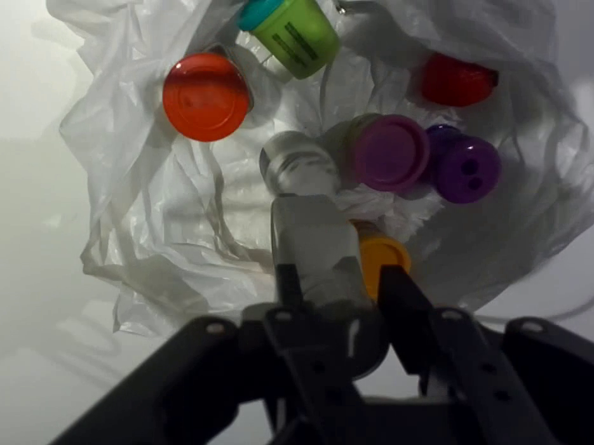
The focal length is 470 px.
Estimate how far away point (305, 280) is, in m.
0.182
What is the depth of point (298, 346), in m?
0.107
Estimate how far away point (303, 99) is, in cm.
34.1
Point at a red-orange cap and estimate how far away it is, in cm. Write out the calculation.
Position in the image: (204, 84)
Edge pixels: (182, 59), (227, 135)
Span in pixels = √((227 - 182)² + (135 - 59)²) = 88 px
Real span ≈ 4.3 cm
Distance = focal length × real span / span in pixels = 470 × 4.3 / 88 = 23.0 cm
